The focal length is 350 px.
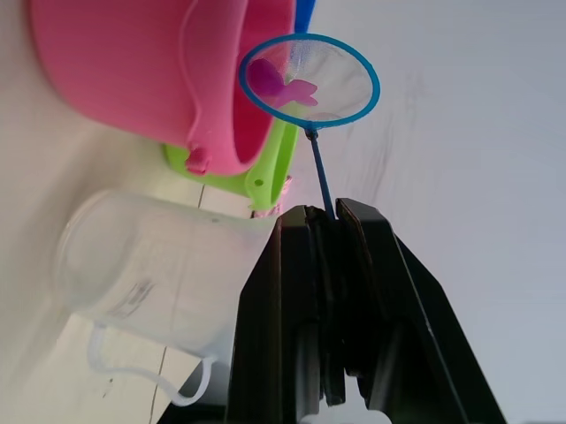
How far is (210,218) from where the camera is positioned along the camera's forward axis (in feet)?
0.75

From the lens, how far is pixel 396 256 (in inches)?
2.57

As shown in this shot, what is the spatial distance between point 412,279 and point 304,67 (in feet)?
0.53

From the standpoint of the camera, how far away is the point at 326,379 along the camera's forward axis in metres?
0.07

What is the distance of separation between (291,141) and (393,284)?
29.6 centimetres

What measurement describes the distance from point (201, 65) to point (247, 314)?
94mm

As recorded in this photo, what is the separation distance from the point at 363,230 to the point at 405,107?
2.185ft

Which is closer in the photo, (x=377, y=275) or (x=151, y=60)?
(x=377, y=275)

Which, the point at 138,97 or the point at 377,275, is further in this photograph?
the point at 138,97

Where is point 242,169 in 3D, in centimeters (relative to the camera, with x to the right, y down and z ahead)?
(-2.2, -2.2, 18.7)

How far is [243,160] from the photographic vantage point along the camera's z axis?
7.72 inches

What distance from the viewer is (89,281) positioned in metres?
0.22

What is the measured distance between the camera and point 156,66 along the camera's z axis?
12.6cm

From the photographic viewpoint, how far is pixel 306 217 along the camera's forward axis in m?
0.08

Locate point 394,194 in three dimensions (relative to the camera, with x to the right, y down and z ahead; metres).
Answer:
(0.224, -0.030, 0.697)

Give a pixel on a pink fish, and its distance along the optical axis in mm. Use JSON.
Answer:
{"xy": [281, 86], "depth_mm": 194}

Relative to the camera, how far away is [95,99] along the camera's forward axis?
0.15m

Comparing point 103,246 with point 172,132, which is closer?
point 172,132
